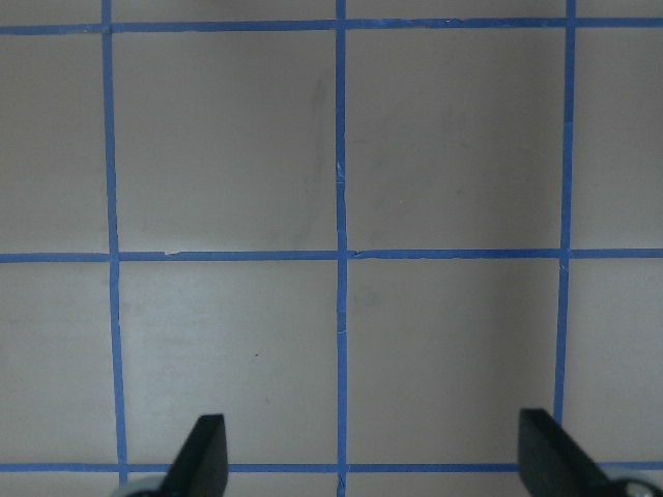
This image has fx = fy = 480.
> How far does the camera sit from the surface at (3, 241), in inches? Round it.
20 in
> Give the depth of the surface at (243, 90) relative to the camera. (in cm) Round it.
49 cm
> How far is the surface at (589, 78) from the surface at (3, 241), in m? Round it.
0.63 m
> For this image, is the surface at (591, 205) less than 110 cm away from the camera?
Yes
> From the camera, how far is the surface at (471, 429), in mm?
518 mm
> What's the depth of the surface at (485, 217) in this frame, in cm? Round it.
50 cm
